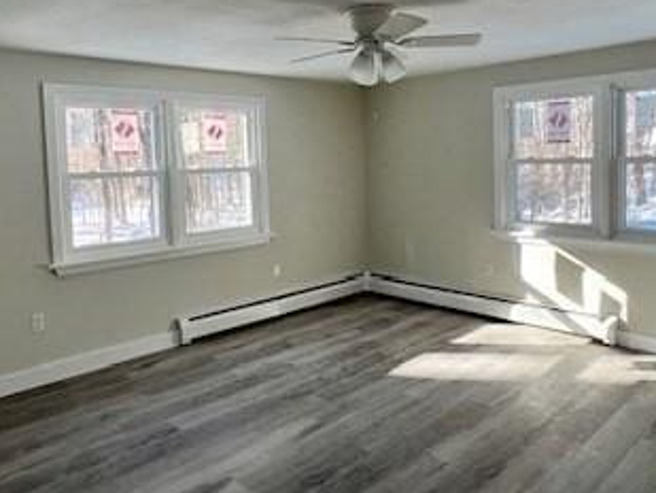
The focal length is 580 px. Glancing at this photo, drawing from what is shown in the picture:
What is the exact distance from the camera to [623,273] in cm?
440

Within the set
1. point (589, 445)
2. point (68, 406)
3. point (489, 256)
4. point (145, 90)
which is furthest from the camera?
point (489, 256)

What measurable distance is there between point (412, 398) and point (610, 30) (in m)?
2.68

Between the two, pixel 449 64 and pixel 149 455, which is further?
pixel 449 64

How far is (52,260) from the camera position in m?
4.11

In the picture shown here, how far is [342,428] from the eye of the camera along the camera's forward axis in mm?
3376

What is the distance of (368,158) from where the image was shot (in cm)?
619

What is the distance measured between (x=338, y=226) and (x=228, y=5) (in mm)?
3446

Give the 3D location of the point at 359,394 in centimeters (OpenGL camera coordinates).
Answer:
(21, -92, -381)

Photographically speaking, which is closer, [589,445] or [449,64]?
[589,445]

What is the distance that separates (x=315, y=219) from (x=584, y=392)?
2986 mm

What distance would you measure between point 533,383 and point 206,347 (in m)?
2.50

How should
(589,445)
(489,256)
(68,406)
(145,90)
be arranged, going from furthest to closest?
(489,256), (145,90), (68,406), (589,445)

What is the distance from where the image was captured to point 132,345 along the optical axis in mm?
4575

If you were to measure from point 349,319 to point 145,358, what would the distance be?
5.92 feet

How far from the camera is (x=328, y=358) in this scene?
4450 mm

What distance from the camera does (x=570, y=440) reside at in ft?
10.3

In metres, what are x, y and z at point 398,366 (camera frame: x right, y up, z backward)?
(0.51, -0.84, -4.25)

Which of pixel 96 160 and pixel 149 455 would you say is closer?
pixel 149 455

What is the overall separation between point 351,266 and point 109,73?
123 inches

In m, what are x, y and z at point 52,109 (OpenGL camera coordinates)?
(-1.91, 0.96, -3.98)

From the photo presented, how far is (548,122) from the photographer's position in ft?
15.3

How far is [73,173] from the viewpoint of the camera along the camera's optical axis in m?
4.19
